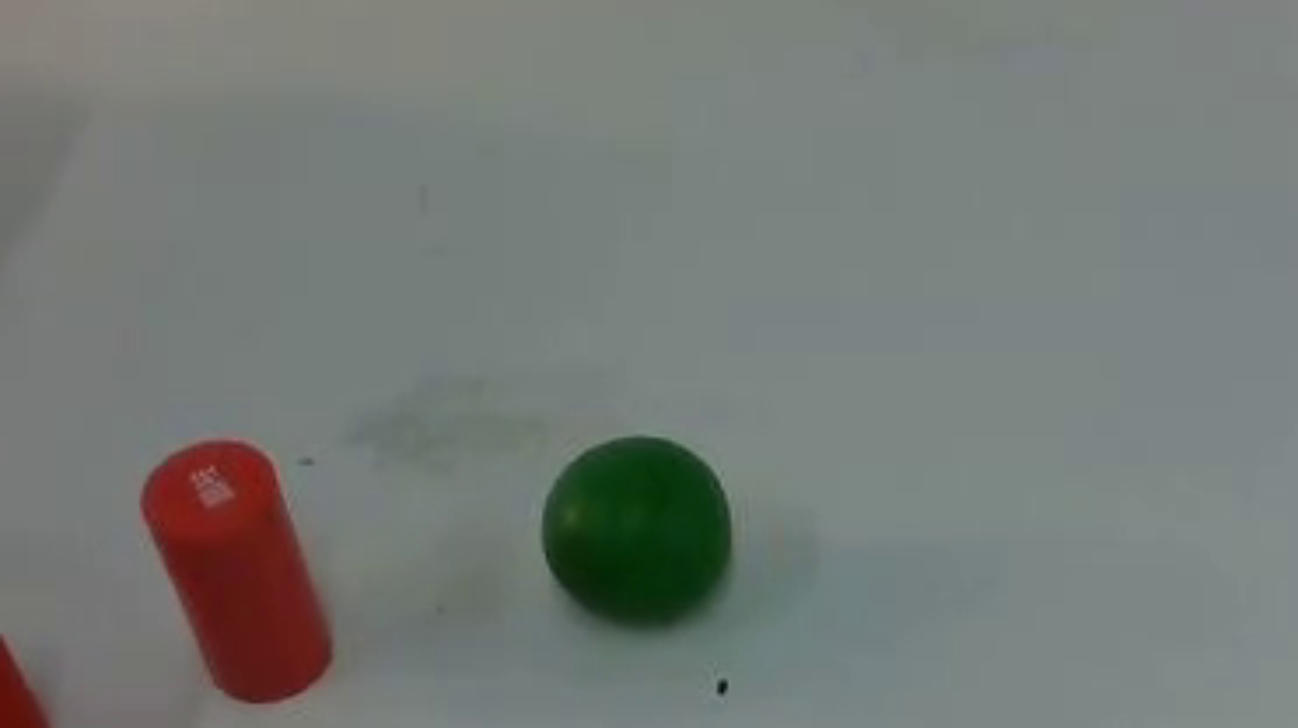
- Someone meant to say 'the left one' of the red cylinder near (211,498) and the green ball near (638,509), as the camera sees them, but said 'the right one' by mistake. Which did they intend, the red cylinder near (211,498) or the green ball near (638,509)?
- The red cylinder.
- Suppose the green ball near (638,509) stays put and the red cylinder near (211,498) gets nudged toward it. Seen from the camera, does the red cylinder near (211,498) slide right or left?
- Right.
